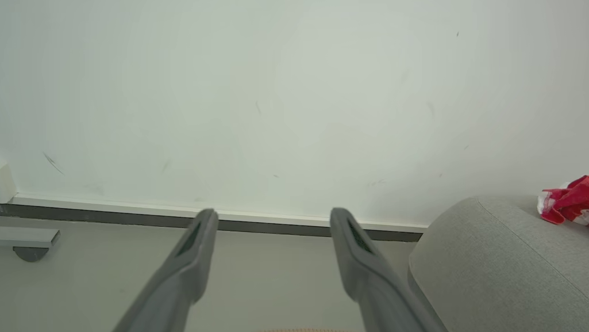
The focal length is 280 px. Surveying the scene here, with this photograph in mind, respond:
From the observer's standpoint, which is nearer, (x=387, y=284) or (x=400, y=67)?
(x=387, y=284)

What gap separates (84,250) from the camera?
0.621 meters

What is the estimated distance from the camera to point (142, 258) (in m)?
0.647

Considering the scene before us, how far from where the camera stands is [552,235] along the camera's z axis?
0.487 m

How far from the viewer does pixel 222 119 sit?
662 millimetres

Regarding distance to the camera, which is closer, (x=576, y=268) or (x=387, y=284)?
(x=387, y=284)

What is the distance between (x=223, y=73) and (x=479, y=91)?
63.2 cm

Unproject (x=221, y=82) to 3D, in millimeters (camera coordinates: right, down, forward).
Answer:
(-161, -183, 624)

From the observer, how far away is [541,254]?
18.19 inches

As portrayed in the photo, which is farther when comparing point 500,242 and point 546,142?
point 546,142

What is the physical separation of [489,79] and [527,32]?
12.1cm

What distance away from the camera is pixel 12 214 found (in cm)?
63.2

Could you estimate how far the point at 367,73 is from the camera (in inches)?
26.79

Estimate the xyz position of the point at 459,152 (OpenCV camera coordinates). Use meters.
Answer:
(0.464, -0.037, 0.836)

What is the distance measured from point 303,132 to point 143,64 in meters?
0.386

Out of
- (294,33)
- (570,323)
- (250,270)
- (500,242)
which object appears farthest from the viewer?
(250,270)

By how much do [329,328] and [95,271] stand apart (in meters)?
0.555

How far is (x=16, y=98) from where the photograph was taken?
0.544 metres

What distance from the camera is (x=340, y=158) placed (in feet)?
2.534

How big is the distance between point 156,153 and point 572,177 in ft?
4.202

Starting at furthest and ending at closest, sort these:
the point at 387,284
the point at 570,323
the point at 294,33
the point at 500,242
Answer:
the point at 294,33, the point at 500,242, the point at 570,323, the point at 387,284

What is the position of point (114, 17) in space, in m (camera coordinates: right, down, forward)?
(-0.347, -0.287, 0.528)

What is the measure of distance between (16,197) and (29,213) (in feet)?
0.173
